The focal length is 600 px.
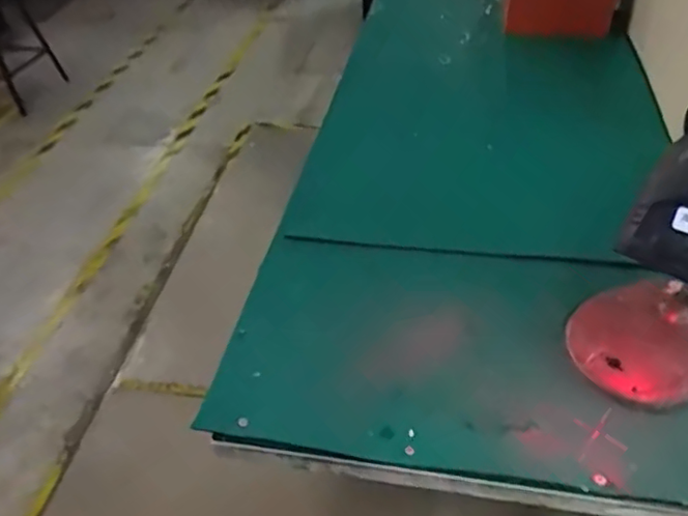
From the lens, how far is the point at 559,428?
436 millimetres

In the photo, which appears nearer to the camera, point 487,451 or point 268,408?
point 487,451

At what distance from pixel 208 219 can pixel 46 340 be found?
1.869ft

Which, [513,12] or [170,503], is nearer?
[513,12]

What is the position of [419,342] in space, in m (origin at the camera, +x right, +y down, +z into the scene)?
(0.064, 0.072, 0.513)

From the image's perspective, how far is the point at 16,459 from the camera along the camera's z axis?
1.35 m

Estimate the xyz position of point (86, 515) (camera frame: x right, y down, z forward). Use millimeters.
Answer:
(-558, 558, 1307)

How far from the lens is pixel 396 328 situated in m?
0.51

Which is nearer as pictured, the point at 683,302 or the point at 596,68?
the point at 683,302

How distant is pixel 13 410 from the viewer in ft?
4.54

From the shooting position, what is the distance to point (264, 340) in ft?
1.66

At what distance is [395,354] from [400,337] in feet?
0.05

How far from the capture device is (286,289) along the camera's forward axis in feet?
1.77

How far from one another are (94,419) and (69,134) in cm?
134.6

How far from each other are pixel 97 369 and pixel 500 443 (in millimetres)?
1228

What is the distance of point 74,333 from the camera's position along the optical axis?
1493 mm

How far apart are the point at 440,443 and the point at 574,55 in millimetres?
737

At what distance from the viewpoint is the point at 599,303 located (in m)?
0.50

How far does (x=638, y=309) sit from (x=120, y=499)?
122.5 centimetres

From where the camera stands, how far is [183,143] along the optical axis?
2.23 m

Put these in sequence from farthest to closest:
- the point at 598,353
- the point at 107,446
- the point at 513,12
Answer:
the point at 107,446 > the point at 513,12 > the point at 598,353

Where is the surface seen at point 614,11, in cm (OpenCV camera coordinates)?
(40.8, -37.0, 91.3)

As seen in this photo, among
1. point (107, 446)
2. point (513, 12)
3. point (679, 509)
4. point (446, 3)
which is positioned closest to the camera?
point (679, 509)
